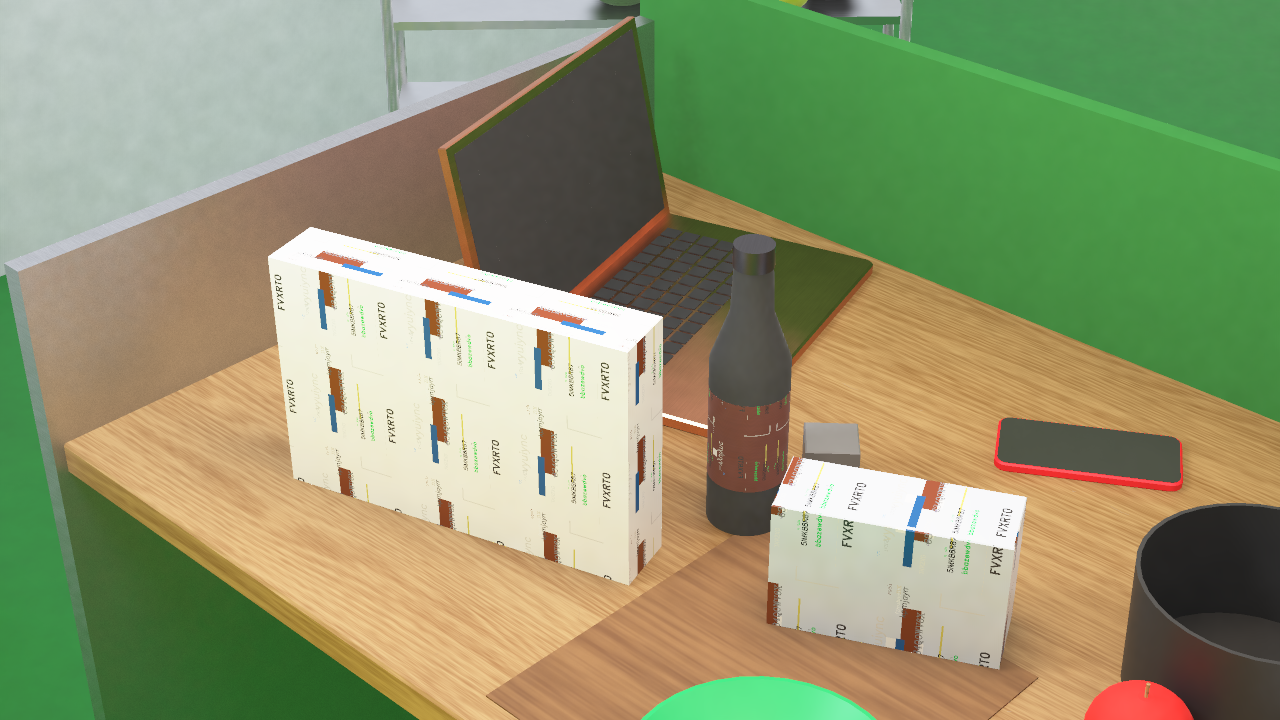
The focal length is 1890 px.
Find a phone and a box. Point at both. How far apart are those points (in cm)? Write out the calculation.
Phone: at (1089, 454), depth ≈ 149.6 cm
Box: at (894, 561), depth ≈ 126.7 cm
Offset in the image plane ≈ 19.4 cm
Depth offset = 149.6 - 126.7 = 22.9 cm
Total distance = √(offset in the image plane² + depth offset²) = √(19.4² + 22.9²) = 30.0 cm
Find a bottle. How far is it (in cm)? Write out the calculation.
Pixel: (748, 397)
Edge pixels: (709, 383), (790, 386)
Span in the image = √((790 - 709)² + (386 - 383)²) = 81 px
True span ≈ 5.8 cm
Distance from the camera = focal length × true span / span in the image = 1890 × 5.8 / 81 = 135.3 cm
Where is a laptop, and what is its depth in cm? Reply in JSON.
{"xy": [611, 220], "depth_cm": 175.0}
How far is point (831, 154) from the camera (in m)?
1.78
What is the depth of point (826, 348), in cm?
165.1
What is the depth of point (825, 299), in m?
1.70
